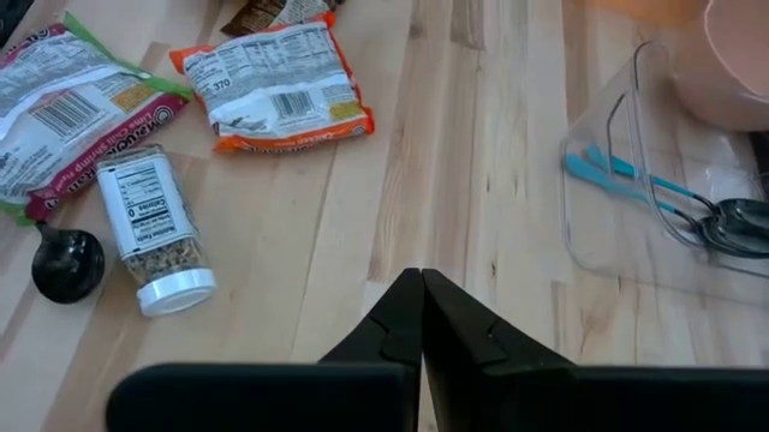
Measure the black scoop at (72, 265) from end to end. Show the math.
Real span: about 4.7 cm
Endpoints: (33, 261), (103, 269)
Span in the image = sqrt((103 - 33)^2 + (269 - 261)^2) = 70 px
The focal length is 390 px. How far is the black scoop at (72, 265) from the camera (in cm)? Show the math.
Distance from the camera = focal length * real span / span in the image = 390 * 4.7 / 70 = 26.2 cm
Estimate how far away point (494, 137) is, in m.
0.371
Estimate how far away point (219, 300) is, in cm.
27.4
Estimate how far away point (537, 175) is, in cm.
36.5
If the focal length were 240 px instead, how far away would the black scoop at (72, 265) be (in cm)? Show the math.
Distance from the camera = focal length * real span / span in the image = 240 * 4.7 / 70 = 16.1 cm
